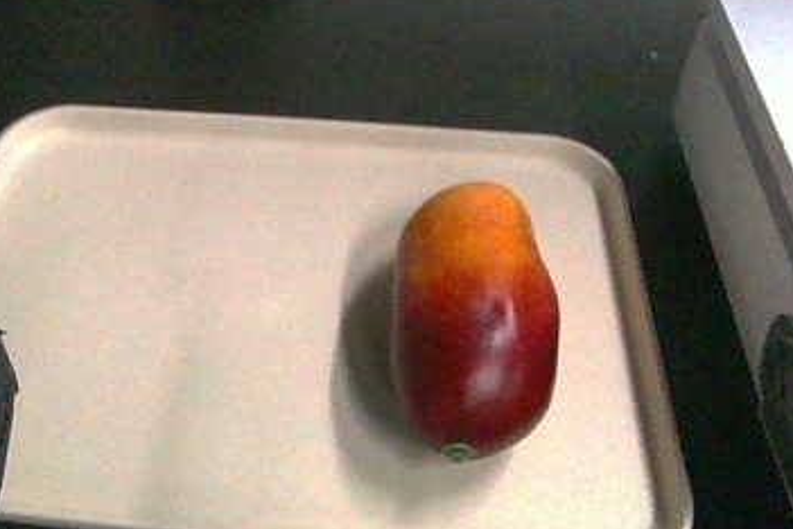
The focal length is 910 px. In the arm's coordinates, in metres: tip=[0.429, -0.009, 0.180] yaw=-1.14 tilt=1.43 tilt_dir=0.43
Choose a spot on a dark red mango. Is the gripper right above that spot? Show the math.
Dark red mango: at (475, 319)
Spot straight below the gripper: below the image
Error right in the image ≈ 0.052 m
Error up in the image ≈ 0.144 m
Image right, in the arm's axes = (cos(yaw), sin(yaw)) = (cos(-1.14), sin(-1.14)) = (0.418, -0.909)
Image up, in the arm's axes = (-sin(yaw), cos(yaw)) = (0.909, 0.418)
Move = error right × image right + error up × image up = 0.052 × (0.418, -0.909) + 0.144 × (0.909, 0.418) = (0.153, 0.013) m
New position = tip + move = (0.429, -0.009) + (0.153, 0.013) = (0.582, 0.004) m
Distance to move = √(0.153² + 0.013²) = 0.154 m
Lined up (within 0.02 m)? 0.154 ≥ 0.02, so no
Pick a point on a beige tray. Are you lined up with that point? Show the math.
Beige tray: at (168, 288)
Spot straight below the gripper: below the image
Error right in the image ≈ -0.064 m
Error up in the image ≈ 0.210 m
Image right, in the arm's axes = (cos(yaw), sin(yaw)) = (cos(-1.14), sin(-1.14)) = (0.418, -0.909)
Image up, in the arm's axes = (-sin(yaw), cos(yaw)) = (0.909, 0.418)
Move = error right × image right + error up × image up = -0.064 × (0.418, -0.909) + 0.210 × (0.909, 0.418) = (0.164, 0.146) m
New position = tip + move = (0.429, -0.009) + (0.164, 0.146) = (0.593, 0.137) m
Distance to move = √(0.164² + 0.146²) = 0.220 m
Lined up (within 0.02 m)? 0.220 ≥ 0.02, so no
